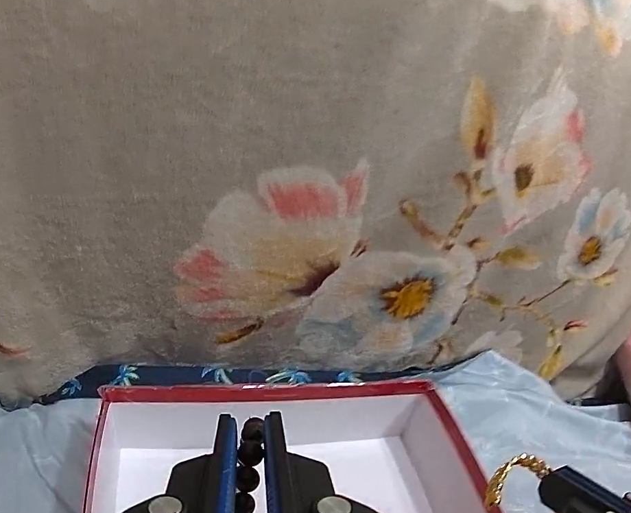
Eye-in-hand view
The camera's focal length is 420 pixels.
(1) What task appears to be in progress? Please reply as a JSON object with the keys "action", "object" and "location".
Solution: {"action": "holding with the gripper", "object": "strand of dark beads", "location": "over an open box with a white interior"}
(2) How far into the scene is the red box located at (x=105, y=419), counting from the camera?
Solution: Somewhere near 31.0 cm.
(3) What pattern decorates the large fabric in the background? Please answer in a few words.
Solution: Large flowers on branches
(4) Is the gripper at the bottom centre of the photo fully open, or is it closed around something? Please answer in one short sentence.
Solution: The gripper is closed around a strand of dark beads.
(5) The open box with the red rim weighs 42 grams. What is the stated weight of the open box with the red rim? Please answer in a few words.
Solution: 42 grams
